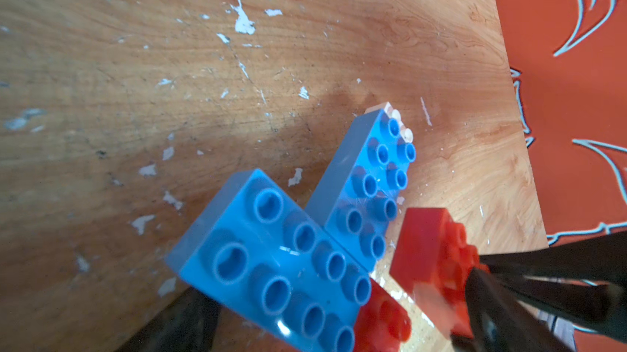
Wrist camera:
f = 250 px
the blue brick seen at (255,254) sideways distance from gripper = 2 cm to the left
